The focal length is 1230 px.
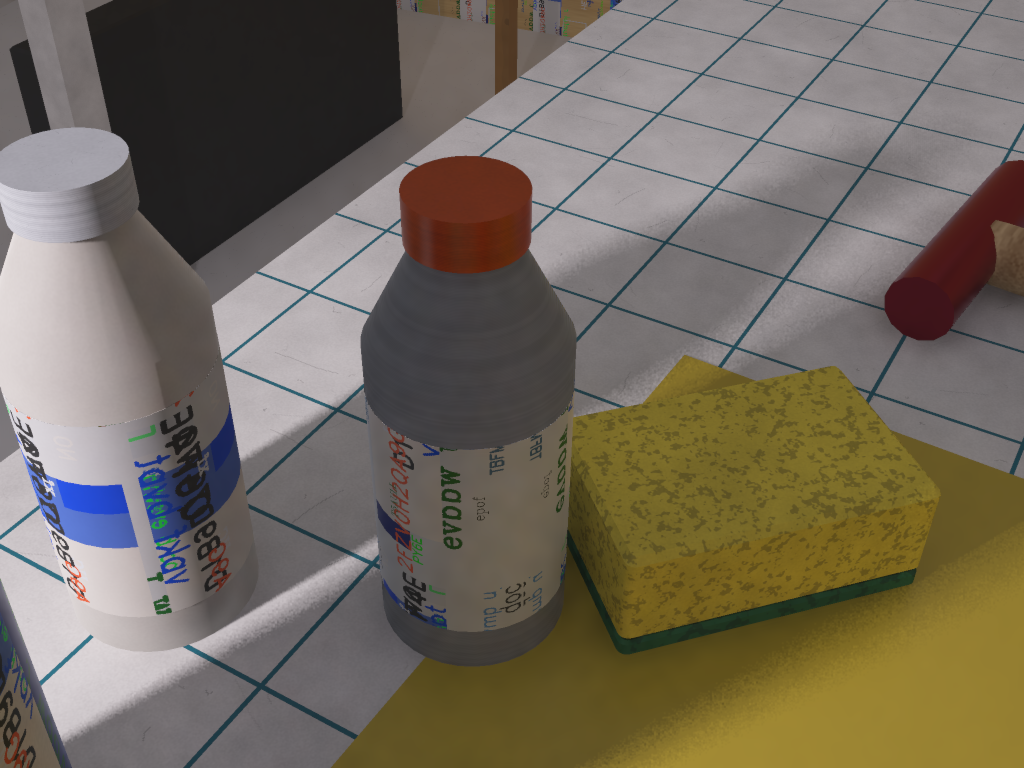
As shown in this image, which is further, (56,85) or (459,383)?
(56,85)

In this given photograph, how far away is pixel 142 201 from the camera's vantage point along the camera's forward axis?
6.363 feet

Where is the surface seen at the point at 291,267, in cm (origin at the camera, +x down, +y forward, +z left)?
(-4.7, 49.7, 8.9)

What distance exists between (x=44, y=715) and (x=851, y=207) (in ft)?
1.335

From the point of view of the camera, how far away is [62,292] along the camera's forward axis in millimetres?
280

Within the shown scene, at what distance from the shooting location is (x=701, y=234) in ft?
1.701

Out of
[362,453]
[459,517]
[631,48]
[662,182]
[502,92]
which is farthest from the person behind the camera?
[631,48]

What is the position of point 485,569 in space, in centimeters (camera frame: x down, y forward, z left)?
(4.8, 31.7, 0.7)

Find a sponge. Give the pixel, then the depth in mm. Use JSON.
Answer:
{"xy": [741, 507], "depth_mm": 336}

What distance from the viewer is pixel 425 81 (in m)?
2.658

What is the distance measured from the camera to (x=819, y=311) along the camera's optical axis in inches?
18.73

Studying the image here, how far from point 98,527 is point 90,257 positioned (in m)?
0.075

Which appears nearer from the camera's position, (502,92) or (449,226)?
(449,226)

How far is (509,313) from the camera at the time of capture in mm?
280

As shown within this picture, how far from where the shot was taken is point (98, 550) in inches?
12.61

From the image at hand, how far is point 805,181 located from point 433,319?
12.69 inches

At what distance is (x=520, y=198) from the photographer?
27.3 cm

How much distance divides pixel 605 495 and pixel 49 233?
0.158 meters
